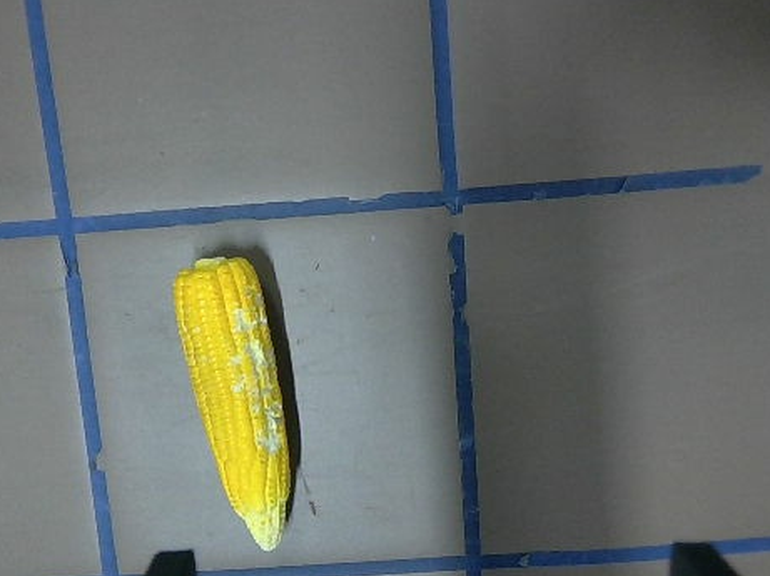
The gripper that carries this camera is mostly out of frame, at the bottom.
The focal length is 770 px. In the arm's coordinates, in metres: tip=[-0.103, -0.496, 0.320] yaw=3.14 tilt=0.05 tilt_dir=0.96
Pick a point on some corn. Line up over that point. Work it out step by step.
Corn: at (222, 326)
Spot straight below the gripper: (403, 302)
Offset right in the picture ~ -0.103 m
Offset up in the picture ~ -0.004 m
Picture right, in the arm's axes = (cos(yaw), sin(yaw)) = (cos(3.14), sin(3.14)) = (-1.000, 0.002)
Picture up, in the arm's axes = (-sin(yaw), cos(yaw)) = (-0.002, -1.000)
Move = offset right * picture right + offset up * picture up = -0.103 * (-1.000, 0.002) + (-0.004) * (-0.002, -1.000) = (0.103, 0.004) m
Goal = tip + move = (-0.103, -0.496) + (0.103, 0.004) = (0.000, -0.492) m
Distance to move = sqrt(0.103**2 + 0.004**2) = 0.103 m
Lined up before the move (within 0.02 m)? 0.103 >= 0.02, so no
